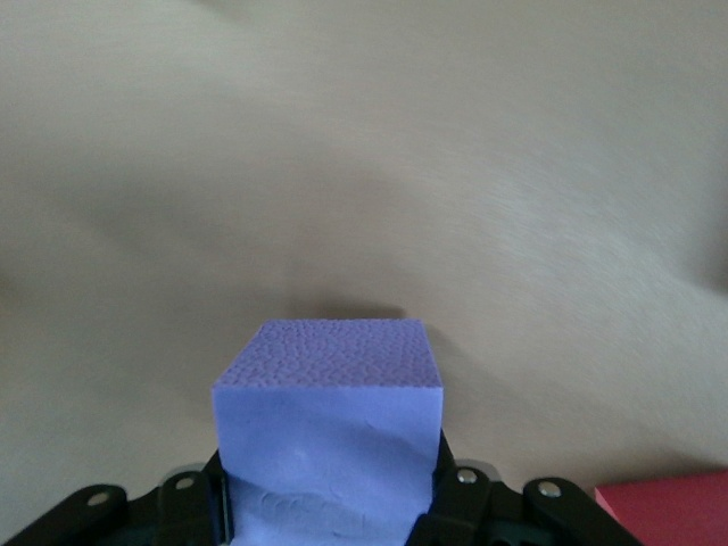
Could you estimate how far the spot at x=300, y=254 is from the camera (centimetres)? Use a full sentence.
The spot at x=300, y=254 lies at roughly 17.8 centimetres from the camera.
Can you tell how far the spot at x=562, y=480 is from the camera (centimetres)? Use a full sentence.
The spot at x=562, y=480 appears at a camera distance of 10.7 centimetres.
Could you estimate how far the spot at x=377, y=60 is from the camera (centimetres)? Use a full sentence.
Seen from the camera, the spot at x=377, y=60 lies at a depth of 16.4 centimetres.
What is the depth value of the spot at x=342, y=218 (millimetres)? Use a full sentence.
The spot at x=342, y=218 is at a depth of 174 millimetres.
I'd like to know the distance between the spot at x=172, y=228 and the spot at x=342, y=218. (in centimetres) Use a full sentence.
The vector from the spot at x=172, y=228 to the spot at x=342, y=218 has a length of 7.0 centimetres.
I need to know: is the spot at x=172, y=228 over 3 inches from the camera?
Yes.
